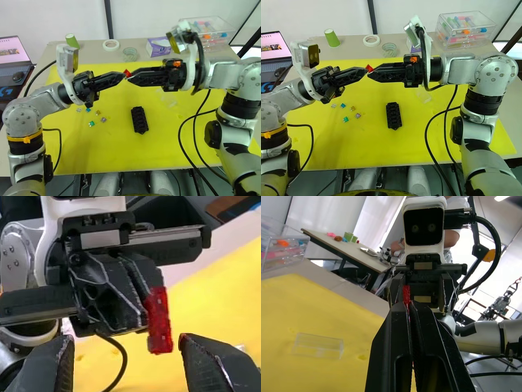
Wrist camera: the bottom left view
The red fuse at 157,321 is at a depth of 109 mm.
Seen from the camera, the spot at pixel 258,357 lies further off than the spot at pixel 191,383 by about 277 mm.
The spot at pixel 78,248 sits 173 mm from the camera.
Of the spot at pixel 185,339 and the spot at pixel 9,305, the one farther from the camera is the spot at pixel 9,305.
The red fuse at 157,321 and the spot at pixel 258,213 are 622 mm apart.
The depth at the spot at pixel 258,213 is 669 mm.
